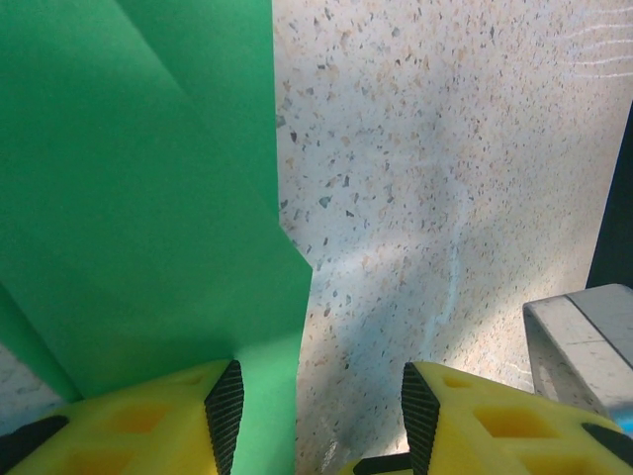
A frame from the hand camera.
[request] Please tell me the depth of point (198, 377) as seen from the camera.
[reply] 0.08 meters
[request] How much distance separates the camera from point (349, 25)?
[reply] 0.10 meters
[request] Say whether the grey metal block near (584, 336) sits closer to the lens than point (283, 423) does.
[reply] yes
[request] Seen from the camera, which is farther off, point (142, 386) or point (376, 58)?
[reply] point (376, 58)
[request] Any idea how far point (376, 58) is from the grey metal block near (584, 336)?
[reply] 0.09 meters
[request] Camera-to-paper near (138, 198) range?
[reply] 0.07 meters
